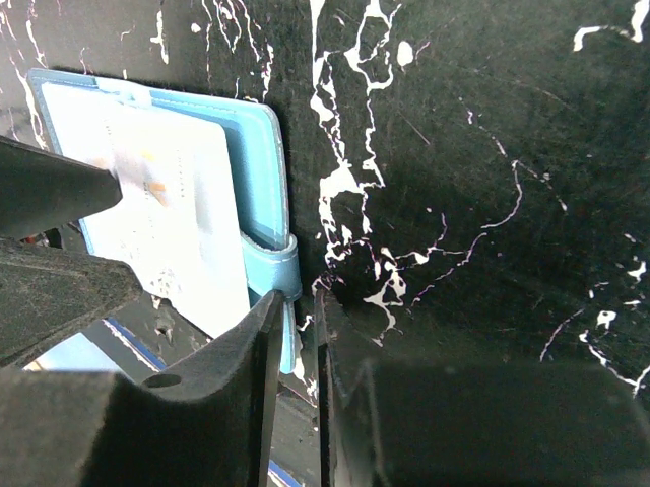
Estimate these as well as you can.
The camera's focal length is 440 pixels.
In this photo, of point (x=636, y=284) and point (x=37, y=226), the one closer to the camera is point (x=636, y=284).
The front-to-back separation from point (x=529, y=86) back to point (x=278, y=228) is 5.7 cm.
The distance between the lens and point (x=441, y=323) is 12.5 cm.
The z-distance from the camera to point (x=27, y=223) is 17.7 cm.
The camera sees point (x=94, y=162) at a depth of 19.7 cm.
